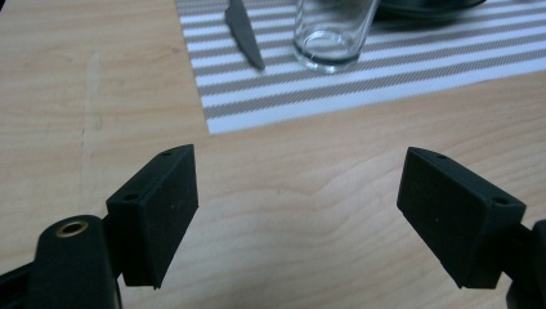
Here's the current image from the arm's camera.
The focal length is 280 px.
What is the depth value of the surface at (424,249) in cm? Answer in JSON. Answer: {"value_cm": 14.4}
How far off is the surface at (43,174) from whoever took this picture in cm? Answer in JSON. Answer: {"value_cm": 15.7}
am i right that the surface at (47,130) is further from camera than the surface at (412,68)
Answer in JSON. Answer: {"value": false}
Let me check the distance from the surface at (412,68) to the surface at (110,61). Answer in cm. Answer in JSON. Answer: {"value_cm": 24.7}
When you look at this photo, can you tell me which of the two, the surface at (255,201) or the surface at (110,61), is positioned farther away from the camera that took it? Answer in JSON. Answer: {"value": "surface at (110,61)"}
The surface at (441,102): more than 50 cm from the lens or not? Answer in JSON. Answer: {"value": false}
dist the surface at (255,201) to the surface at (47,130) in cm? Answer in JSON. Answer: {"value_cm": 14.1}
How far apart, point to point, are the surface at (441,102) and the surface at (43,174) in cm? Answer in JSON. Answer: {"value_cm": 27.0}
